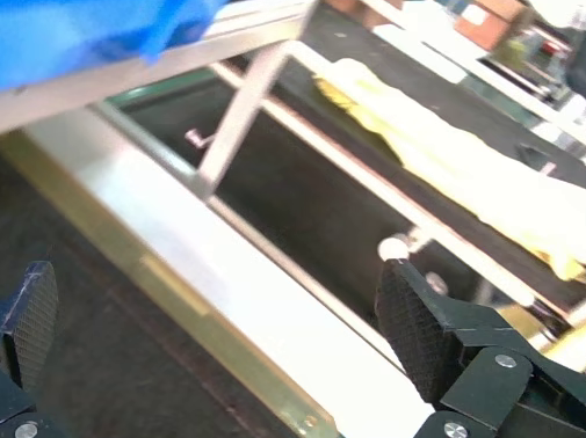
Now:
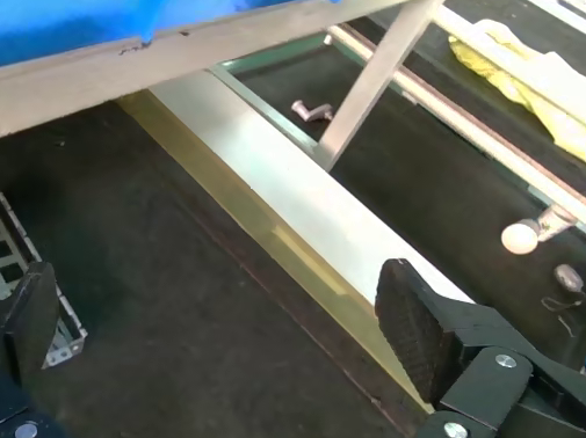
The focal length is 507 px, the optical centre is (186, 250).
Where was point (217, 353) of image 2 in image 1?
[81, 377]
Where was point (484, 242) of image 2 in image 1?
[364, 255]
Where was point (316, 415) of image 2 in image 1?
[174, 426]
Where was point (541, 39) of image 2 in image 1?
[396, 76]
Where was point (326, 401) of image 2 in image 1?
[185, 413]
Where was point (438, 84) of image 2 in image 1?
[307, 115]
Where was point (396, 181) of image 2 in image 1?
[283, 202]
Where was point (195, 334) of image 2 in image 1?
[60, 360]
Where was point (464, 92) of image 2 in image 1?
[330, 123]
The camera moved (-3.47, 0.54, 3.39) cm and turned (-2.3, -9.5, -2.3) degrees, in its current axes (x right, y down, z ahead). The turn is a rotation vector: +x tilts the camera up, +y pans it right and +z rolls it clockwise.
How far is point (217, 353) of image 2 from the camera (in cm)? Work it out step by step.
In image 1: (81, 377)
Lens distortion: small
Corrected for the turn = (81, 377) rotated by (2.3, 9.5, 2.3) degrees = (163, 351)
Disparity in x = 163 − 217 = -54 px
Pixels from centre = 163 − 186 = -23 px
Depth = (focal length × move right − pixels from centre × move ahead) / disparity = (507 × (-3.47) − (-23) × 3.39) / (-54) = (-1759.29 − (-77.97)) / (-54) = -1681.32 / (-54) = 31.1 cm
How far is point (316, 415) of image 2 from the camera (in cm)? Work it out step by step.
In image 1: (174, 426)
Lens distortion: small
Corrected for the turn = (174, 426) rotated by (2.3, 9.5, 2.3) degrees = (251, 406)
Disparity in x = 251 − 316 = -65 px
Pixels from centre = 251 − 186 = 65 px
Depth = (focal length × move right − pixels from centre × move ahead) / disparity = (507 × (-3.47) − 65 × 3.39) / (-65) = (-1759.29 − 220.35) / (-65) = -1979.64 / (-65) = 30.5 cm
